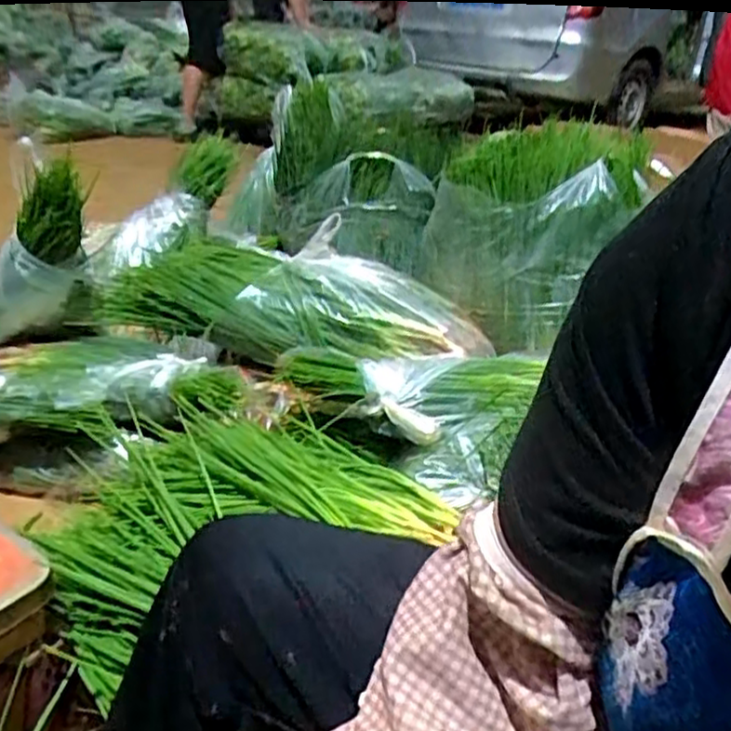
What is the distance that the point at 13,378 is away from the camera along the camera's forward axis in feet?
3.669

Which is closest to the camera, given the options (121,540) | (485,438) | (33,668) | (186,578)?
(186,578)

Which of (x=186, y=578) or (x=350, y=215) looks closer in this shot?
(x=186, y=578)

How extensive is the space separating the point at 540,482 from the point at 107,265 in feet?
4.511

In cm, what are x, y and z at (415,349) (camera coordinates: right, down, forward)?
(8.4, -2.7, 119.4)

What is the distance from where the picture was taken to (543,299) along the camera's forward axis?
129.0 cm

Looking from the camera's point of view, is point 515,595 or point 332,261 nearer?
point 515,595

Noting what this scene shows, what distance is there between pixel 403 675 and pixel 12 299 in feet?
3.661

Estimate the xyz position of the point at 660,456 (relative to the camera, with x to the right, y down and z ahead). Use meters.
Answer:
(0.106, 0.033, 0.256)

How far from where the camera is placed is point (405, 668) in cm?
33.9

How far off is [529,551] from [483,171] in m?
1.045

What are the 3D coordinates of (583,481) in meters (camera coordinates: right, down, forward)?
(0.088, 0.047, 0.287)

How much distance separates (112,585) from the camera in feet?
2.446

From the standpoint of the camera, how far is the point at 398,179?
1.476 meters

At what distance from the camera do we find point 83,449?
1.104 metres

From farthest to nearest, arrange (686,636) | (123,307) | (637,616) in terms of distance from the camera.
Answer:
(123,307), (637,616), (686,636)

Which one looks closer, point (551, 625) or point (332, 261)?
point (551, 625)

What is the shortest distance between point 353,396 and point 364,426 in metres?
0.075

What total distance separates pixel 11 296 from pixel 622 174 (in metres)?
1.089

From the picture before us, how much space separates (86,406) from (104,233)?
61.8 cm

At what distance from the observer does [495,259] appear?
1293 millimetres

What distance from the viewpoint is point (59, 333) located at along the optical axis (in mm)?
1277

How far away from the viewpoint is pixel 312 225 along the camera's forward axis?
1.588m
